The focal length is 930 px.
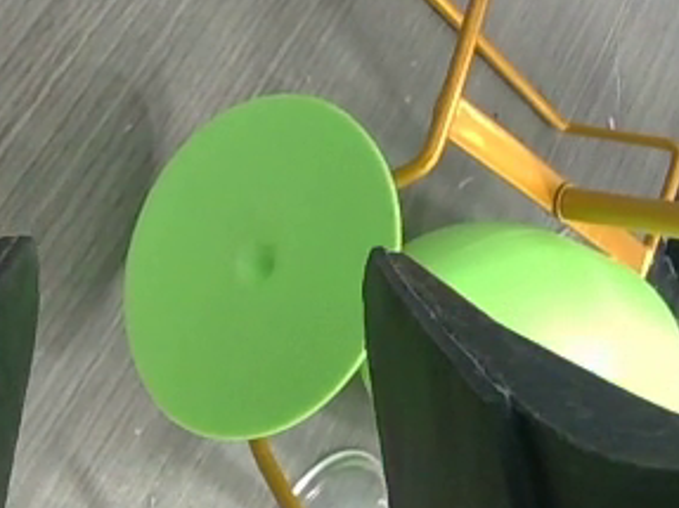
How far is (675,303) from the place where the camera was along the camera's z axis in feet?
1.763

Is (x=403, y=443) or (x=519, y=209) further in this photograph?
(x=519, y=209)

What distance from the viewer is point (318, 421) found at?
0.986ft

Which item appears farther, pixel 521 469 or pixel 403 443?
pixel 403 443

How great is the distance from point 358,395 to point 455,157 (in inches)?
3.56

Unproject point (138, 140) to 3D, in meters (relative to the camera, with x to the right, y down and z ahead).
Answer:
(-0.048, -0.027, 0.219)

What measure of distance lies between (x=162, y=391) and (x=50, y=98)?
0.225ft

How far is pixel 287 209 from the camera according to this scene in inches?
7.84

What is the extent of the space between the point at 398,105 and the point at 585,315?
8.6cm

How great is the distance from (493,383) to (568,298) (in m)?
0.183

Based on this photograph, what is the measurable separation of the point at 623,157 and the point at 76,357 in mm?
315

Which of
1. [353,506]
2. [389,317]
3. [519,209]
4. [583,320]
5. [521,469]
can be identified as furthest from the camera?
[519,209]

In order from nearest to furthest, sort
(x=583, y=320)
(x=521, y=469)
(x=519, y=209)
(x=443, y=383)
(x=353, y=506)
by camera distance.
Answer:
(x=521, y=469) → (x=443, y=383) → (x=583, y=320) → (x=353, y=506) → (x=519, y=209)

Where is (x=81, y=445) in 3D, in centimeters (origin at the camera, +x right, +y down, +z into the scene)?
(-6.2, 4.6, 22.3)

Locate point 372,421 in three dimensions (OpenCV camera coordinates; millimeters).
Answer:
(10, 56, 324)

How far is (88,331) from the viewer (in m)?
0.218

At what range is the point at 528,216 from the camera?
1.261 ft

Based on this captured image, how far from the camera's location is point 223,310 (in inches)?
7.92

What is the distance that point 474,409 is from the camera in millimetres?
92

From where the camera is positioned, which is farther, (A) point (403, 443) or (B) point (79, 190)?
(B) point (79, 190)

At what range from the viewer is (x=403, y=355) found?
0.121m

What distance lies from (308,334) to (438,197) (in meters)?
0.153

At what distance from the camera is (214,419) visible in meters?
0.193
